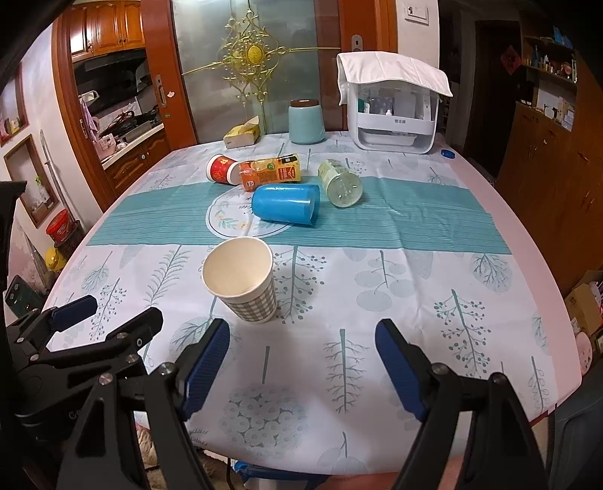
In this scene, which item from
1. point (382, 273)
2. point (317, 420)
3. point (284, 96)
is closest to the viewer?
point (317, 420)

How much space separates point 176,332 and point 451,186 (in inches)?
24.59

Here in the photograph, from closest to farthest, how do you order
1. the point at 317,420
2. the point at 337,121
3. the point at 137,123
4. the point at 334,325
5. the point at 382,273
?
the point at 317,420 → the point at 334,325 → the point at 382,273 → the point at 337,121 → the point at 137,123

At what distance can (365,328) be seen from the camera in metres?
0.250

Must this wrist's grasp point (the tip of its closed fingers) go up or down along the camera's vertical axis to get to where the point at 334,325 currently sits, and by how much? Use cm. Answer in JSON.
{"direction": "down", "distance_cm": 3.9}

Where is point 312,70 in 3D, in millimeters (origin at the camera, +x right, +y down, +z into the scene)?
(38, -670, 616)

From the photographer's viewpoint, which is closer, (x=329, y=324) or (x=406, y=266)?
(x=329, y=324)

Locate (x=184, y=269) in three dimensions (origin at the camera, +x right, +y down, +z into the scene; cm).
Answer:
(-18.6, 1.5, 33.3)

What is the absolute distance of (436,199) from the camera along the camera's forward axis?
41.6 centimetres

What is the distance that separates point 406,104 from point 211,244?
0.617 meters

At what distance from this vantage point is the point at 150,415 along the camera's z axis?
4.9cm

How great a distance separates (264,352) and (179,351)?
10.9 cm

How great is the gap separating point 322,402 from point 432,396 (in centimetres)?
16.6

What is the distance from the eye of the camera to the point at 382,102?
495 millimetres

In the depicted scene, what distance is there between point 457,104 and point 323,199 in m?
3.149

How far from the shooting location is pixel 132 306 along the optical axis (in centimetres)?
28.7

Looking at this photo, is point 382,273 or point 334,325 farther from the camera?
point 382,273

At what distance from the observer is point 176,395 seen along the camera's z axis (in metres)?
0.064

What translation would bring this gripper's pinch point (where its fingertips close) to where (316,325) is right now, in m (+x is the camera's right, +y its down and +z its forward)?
(0.015, 0.039, 0.129)

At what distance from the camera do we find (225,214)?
42.2 centimetres

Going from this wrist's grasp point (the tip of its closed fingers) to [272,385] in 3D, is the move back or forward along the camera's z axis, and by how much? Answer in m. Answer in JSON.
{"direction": "forward", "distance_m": 0.084}

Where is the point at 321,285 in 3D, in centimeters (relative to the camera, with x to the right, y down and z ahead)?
(2.5, 3.3, 29.7)

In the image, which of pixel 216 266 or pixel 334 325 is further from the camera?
pixel 334 325

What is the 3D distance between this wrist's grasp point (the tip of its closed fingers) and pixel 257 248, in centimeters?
12.7

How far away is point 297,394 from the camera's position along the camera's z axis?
205 millimetres

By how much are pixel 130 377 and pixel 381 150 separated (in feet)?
2.340

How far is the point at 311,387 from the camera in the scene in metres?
0.210
